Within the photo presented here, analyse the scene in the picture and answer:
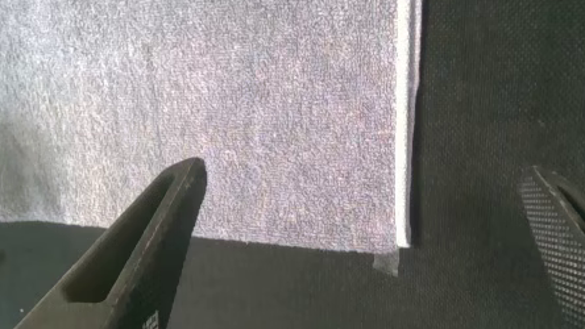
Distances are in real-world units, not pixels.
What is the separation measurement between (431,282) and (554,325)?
59 mm

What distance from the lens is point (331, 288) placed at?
236mm

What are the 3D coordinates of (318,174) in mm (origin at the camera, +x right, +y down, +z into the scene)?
(14, 5, 222)

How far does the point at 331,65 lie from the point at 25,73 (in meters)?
0.214

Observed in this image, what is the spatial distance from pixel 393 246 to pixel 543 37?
0.115 metres

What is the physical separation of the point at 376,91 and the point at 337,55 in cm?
2.5

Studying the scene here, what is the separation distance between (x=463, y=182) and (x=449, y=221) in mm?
21

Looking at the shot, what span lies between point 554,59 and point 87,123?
0.263 meters

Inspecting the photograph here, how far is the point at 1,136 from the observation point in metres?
0.324

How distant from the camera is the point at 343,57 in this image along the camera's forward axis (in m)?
0.205

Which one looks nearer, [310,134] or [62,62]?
[310,134]

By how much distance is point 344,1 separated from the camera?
20.0 cm

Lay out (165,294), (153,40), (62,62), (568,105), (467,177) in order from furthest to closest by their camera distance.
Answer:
(62,62), (153,40), (467,177), (568,105), (165,294)

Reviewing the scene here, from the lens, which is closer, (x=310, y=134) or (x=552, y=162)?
(x=552, y=162)

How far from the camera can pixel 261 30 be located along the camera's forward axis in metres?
0.219

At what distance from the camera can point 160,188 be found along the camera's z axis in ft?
0.362

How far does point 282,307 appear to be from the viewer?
9.95 inches

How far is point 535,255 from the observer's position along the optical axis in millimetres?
186

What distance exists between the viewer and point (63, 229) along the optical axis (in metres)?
0.326

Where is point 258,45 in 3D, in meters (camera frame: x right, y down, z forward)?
(-0.016, -0.059, 0.222)

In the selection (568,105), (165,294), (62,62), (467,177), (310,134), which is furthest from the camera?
(62,62)

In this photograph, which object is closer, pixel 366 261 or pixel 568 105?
pixel 568 105

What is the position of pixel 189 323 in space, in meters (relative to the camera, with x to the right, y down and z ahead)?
(-0.069, 0.107, 0.287)
